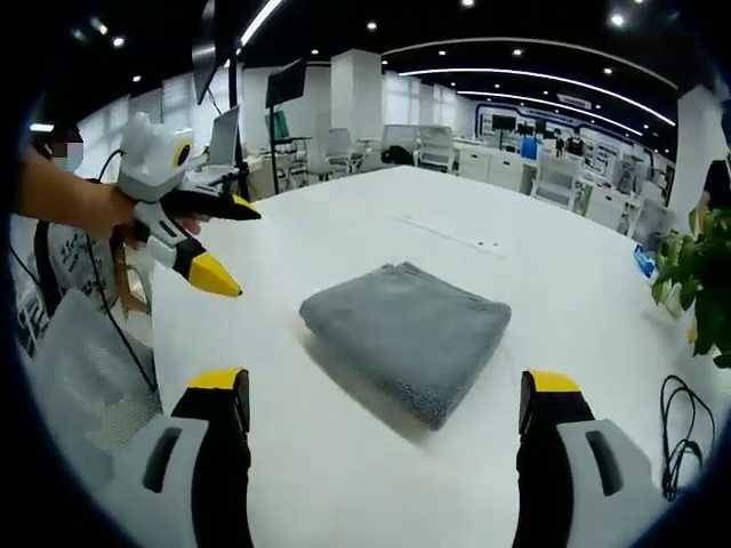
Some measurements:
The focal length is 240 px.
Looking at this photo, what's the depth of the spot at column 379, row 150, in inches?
approximately 112.6 in
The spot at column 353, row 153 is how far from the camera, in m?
approximately 3.417 m
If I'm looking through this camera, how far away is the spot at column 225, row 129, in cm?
approximately 68.3 cm
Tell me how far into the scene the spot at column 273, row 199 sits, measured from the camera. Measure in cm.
approximately 76.7 cm
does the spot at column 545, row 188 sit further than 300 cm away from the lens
no
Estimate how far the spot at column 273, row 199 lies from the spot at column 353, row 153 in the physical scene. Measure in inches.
approximately 120.1 in
